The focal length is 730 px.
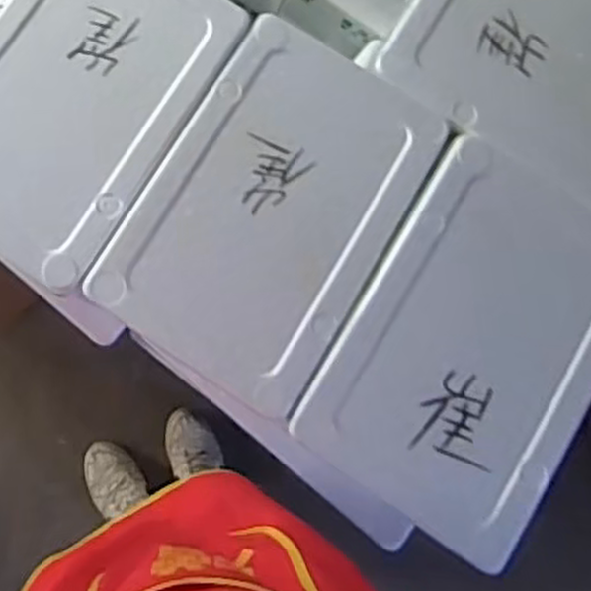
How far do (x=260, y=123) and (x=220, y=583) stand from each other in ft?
1.679

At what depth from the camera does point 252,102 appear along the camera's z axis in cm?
88.8

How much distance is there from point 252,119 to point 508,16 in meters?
0.353

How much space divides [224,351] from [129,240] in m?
0.166

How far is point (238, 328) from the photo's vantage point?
0.883 meters

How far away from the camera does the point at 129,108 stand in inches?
33.56

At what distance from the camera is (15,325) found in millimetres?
1358

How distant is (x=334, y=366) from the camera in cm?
90.3

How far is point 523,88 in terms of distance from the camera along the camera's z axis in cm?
96.5

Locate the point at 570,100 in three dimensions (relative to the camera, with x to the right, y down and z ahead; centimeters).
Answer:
(33.1, -24.8, 97.1)

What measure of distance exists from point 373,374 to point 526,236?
0.254 metres

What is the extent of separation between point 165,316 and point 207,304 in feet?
0.166

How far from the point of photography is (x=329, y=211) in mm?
904

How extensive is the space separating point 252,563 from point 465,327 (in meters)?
0.406

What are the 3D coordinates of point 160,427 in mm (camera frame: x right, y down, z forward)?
(-256, 236, 1414)

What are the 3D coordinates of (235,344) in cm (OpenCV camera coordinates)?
(-7.3, 5.2, 88.2)

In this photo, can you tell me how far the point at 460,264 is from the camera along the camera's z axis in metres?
0.947

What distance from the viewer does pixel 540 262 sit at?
3.205ft
